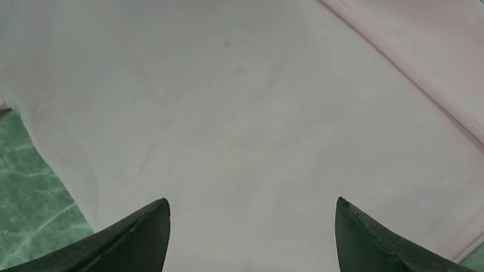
Would a move to the left bring the gripper in line with the pink cloth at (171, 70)?
yep
